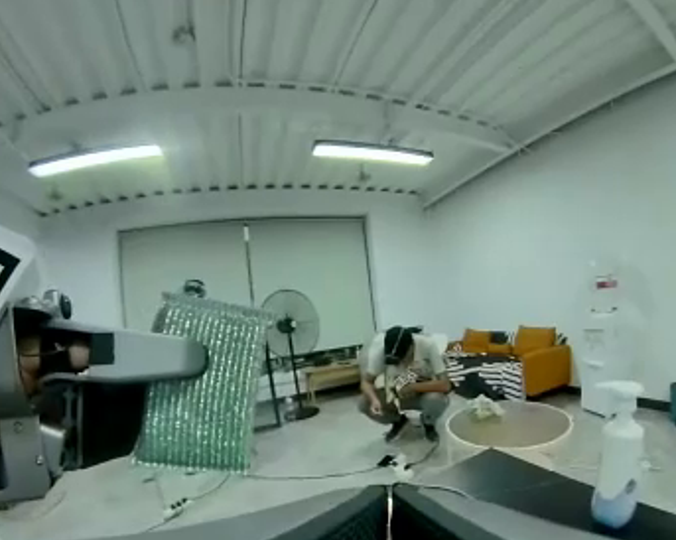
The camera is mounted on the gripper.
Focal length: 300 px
From the camera's viewpoint, the farther of point (546, 91) and point (221, 450) is point (546, 91).
Of point (412, 235) and point (503, 284), the one sitting further away is point (412, 235).
In the comparison between point (665, 336) and point (641, 184), the closer to the camera is point (665, 336).
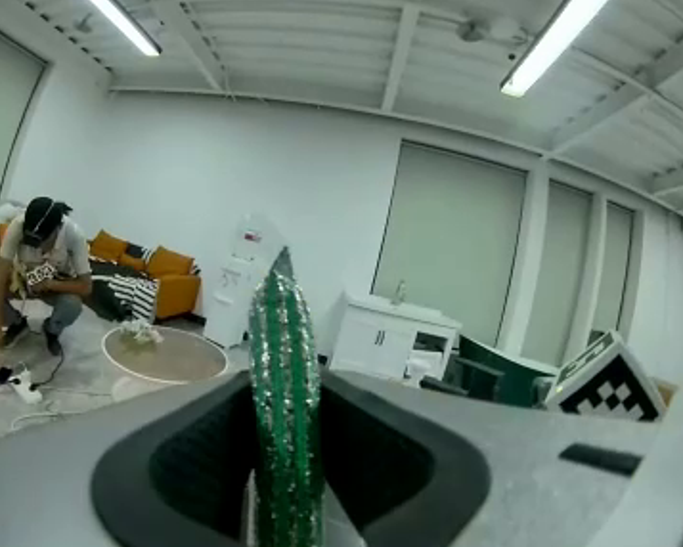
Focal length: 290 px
From the camera's viewpoint, the farther of point (205, 333) and point (462, 18) is point (205, 333).
Of point (484, 236) and point (437, 37), the one sitting further away is point (484, 236).
